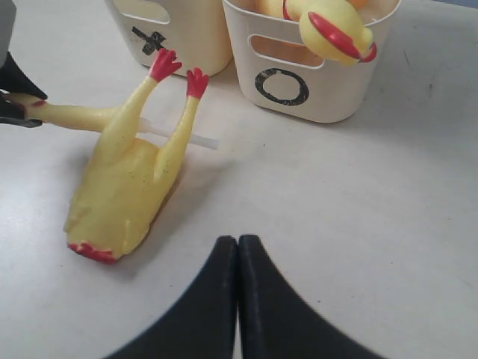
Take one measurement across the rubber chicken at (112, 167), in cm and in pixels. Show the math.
Real span ≈ 16.0 cm
Edges: (84, 255), (139, 85)
Apparent span = √((139 − 84)² + (255 − 85)²) = 179 px
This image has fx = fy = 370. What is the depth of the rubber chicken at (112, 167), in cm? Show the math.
Depth = focal length × real span ÷ apparent span = 370 × 16.0 ÷ 179 = 33.1 cm
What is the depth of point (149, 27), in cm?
44.7
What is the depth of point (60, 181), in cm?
43.9
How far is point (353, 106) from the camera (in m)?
0.421
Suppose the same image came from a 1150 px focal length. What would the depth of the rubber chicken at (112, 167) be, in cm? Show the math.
Depth = focal length × real span ÷ apparent span = 1150 × 16.0 ÷ 179 = 102.8 cm
